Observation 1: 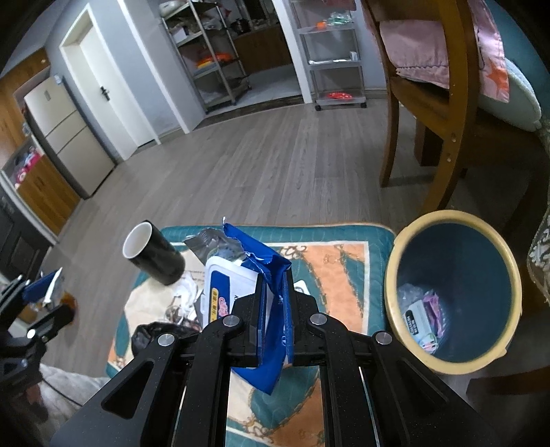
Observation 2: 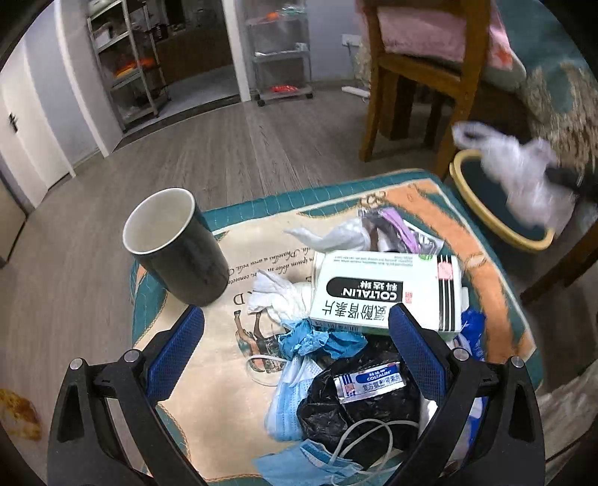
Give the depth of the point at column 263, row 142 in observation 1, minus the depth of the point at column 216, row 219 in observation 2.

80.2 centimeters

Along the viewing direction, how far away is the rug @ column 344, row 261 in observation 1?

31.3 centimeters

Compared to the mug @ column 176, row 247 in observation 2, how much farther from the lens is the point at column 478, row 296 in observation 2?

4.9 centimeters

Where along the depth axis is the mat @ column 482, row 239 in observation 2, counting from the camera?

26.3 centimeters

